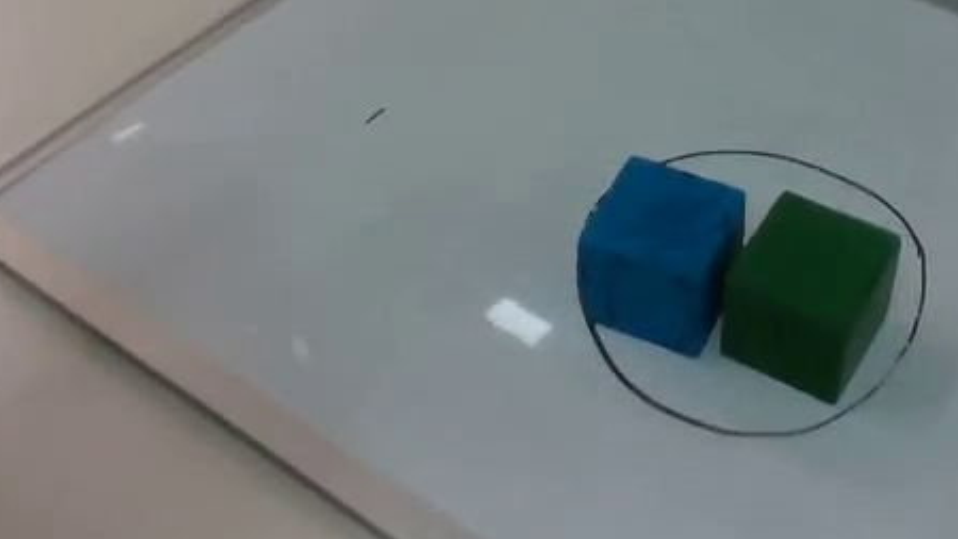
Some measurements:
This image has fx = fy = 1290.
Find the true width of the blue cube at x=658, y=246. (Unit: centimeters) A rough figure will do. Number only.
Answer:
5
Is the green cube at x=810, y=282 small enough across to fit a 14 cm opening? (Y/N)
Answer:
Y
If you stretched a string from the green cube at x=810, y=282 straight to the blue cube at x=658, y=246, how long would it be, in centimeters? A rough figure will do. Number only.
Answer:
6
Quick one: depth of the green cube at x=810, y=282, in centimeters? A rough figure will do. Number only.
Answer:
47
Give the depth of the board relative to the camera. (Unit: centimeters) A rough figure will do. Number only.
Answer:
56
